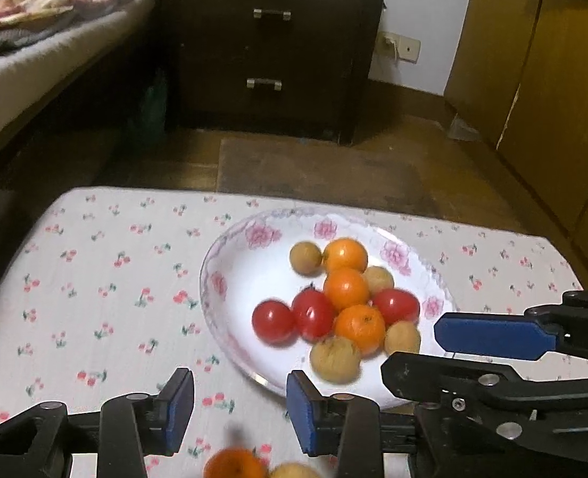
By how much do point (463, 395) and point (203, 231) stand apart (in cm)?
26.2

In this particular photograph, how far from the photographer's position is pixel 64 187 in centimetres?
41.3

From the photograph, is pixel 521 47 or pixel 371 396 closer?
pixel 371 396

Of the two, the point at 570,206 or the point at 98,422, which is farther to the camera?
the point at 570,206

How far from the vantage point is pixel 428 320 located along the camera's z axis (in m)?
0.277

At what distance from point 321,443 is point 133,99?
2.582 feet

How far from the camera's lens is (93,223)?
0.320 meters

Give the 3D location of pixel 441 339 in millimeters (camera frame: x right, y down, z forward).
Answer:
(69, 44, 171)

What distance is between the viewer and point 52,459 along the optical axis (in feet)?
0.197

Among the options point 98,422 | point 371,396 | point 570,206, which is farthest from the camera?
point 570,206

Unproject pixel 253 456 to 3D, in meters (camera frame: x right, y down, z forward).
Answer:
(-0.019, 0.109, 0.178)

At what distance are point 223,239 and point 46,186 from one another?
0.238 m

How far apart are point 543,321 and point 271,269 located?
0.203m

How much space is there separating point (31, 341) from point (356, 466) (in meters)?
0.239

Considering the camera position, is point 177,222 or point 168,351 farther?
point 177,222

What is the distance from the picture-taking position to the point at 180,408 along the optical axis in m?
0.110

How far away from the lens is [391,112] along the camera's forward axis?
4.700 ft

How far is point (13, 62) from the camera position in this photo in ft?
0.901

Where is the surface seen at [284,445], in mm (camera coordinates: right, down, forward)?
(-3, 117, 204)

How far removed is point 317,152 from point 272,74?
1.837 feet

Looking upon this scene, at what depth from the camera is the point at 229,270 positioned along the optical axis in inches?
10.93

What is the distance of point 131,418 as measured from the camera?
0.272 ft

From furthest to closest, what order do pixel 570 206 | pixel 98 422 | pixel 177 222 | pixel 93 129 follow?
pixel 570 206
pixel 93 129
pixel 177 222
pixel 98 422
